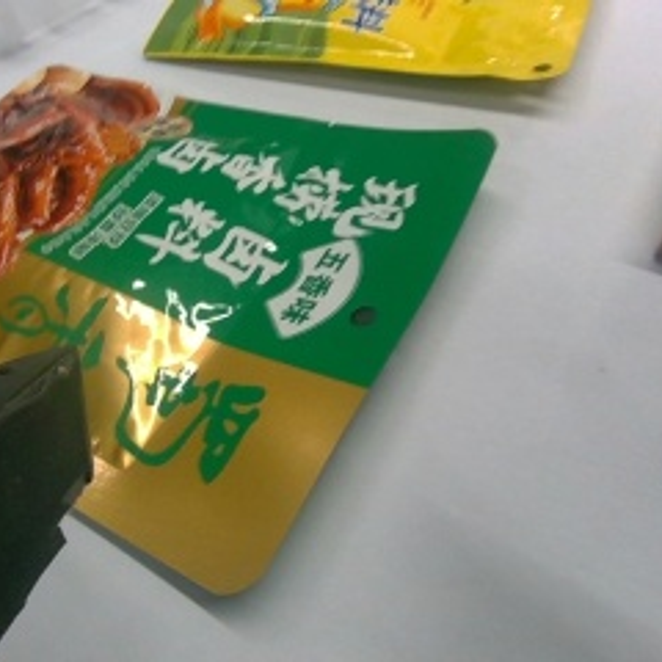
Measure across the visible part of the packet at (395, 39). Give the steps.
Actual span: about 19.9 cm
Opposite edges: (150, 39), (577, 39)
Apparent span = 577 - 150 = 427 px
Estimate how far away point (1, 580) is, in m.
0.067
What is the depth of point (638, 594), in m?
0.131
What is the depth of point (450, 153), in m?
0.201
